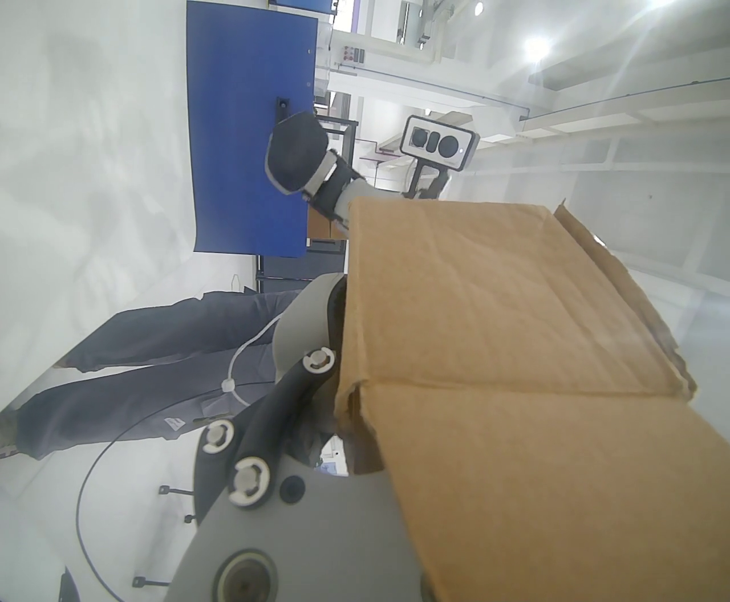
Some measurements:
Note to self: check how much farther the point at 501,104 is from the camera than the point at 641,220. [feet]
Roughly 3.1ft.

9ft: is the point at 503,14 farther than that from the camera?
Yes.

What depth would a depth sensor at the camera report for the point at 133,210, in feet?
Roughly 0.9ft.

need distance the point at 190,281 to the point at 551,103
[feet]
Roughly 19.9ft.

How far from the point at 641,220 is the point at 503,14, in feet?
Roughly 12.9ft.

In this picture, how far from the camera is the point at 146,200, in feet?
Roughly 0.9ft.

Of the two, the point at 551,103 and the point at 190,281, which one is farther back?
The point at 551,103.

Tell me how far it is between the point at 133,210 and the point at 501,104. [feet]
Roughly 19.1ft.

